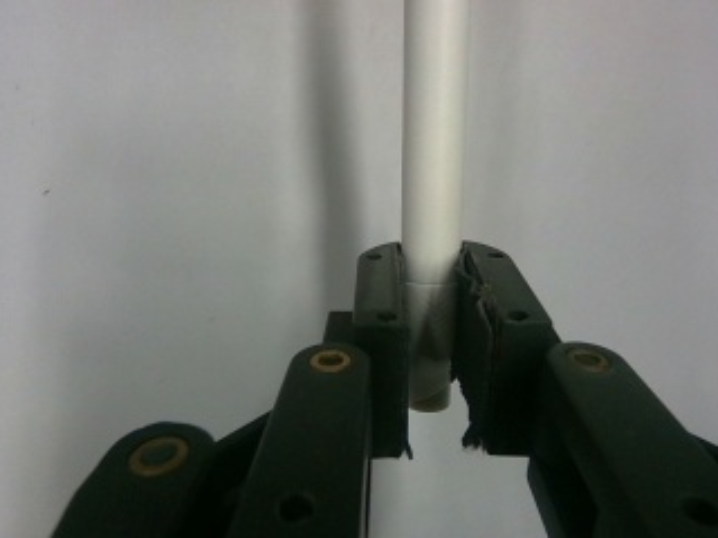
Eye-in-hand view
Query: How far is the clamped rod at pixel (x=436, y=169) located from the point at (x=514, y=90)? Give it in inches. Roughly is fine.
Result: 4
Query: Can you tell how far the clamped rod at pixel (x=436, y=169) is from the camera? Give it in inches. Roughly is fine.
Result: 3
Query: What distance is the point at (x=640, y=267) from the camera at? Give it in inches. Roughly is fine.
Result: 6
Query: 6 inches: is the point at (x=443, y=359) farther than that from the camera?
Result: no
Query: What's the distance from my viewpoint to the point at (x=510, y=48)? Give it in inches. Roughly is fine.
Result: 7
Query: Depth reading at the point at (x=279, y=104)? Give it in inches. Roughly is fine.
Result: 6
Query: depth from camera for the point at (x=514, y=90)
Give it in inches. Roughly is fine.
Result: 6
